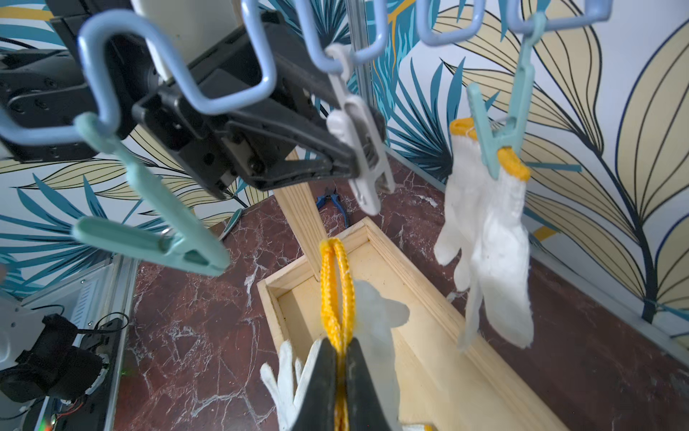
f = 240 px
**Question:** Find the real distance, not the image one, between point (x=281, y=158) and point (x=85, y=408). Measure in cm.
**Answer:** 54.7

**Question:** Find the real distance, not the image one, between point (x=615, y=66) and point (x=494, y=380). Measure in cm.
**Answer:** 35.8

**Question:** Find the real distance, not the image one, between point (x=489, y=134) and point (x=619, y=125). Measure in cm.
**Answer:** 28.7

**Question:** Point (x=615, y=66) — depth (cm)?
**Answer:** 26.6

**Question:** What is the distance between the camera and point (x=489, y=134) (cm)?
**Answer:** 13.7

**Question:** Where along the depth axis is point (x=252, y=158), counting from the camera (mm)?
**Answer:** 141

